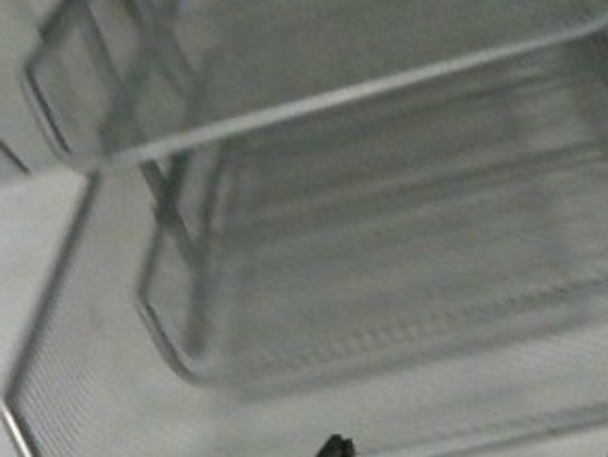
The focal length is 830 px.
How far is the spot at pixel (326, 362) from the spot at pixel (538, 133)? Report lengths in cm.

22.7

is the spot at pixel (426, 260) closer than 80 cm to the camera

yep

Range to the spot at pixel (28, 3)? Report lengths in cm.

62.9

